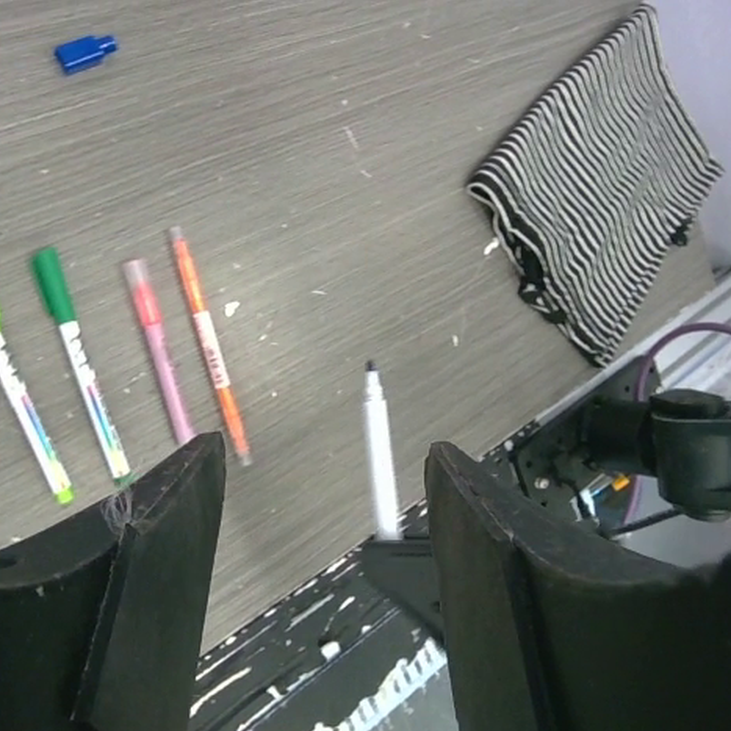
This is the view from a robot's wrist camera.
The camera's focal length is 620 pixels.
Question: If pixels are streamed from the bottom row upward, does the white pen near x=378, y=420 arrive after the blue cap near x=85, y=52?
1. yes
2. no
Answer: 2

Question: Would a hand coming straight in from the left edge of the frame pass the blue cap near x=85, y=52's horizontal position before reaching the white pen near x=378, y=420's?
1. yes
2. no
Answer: 1

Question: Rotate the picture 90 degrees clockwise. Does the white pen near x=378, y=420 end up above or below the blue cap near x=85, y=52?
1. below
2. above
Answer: 1

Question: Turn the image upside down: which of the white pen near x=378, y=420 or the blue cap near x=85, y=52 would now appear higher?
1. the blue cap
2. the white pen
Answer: 2

